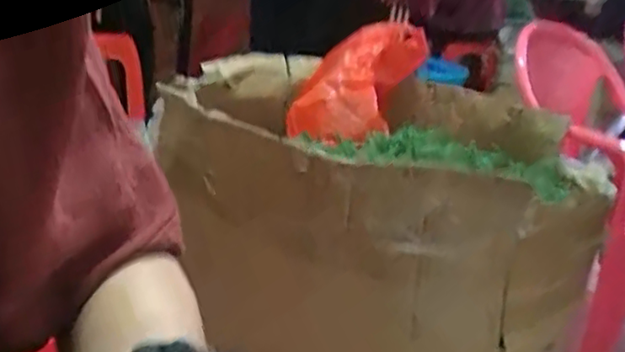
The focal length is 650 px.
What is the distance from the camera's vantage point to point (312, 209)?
83.4 centimetres

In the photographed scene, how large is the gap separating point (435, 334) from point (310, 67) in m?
0.769

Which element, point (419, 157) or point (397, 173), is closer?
point (397, 173)

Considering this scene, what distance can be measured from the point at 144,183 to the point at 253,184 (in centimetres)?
54.1

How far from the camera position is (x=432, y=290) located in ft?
2.690

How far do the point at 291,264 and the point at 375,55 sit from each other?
0.617m

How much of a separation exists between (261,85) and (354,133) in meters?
0.314

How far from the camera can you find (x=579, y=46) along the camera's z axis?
1488 mm

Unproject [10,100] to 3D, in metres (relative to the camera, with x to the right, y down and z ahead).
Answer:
(-0.114, -0.028, 0.245)

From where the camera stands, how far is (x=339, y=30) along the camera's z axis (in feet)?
4.936

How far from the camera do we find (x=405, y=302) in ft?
2.732

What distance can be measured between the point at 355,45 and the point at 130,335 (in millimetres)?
1148

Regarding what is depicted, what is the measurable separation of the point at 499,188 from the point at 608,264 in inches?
23.88

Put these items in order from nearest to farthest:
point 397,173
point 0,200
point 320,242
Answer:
point 0,200 < point 397,173 < point 320,242

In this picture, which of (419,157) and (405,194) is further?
(419,157)

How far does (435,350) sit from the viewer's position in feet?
2.740

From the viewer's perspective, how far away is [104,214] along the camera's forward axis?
0.322 m

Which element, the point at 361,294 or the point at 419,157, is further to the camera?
the point at 419,157

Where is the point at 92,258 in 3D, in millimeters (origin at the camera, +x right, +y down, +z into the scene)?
(-108, 41, 319)

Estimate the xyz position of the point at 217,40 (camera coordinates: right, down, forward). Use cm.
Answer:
(-30.6, -43.6, 209.7)

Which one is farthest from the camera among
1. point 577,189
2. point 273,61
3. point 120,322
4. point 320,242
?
point 273,61

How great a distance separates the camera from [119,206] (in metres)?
0.333

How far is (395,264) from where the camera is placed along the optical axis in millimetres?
823
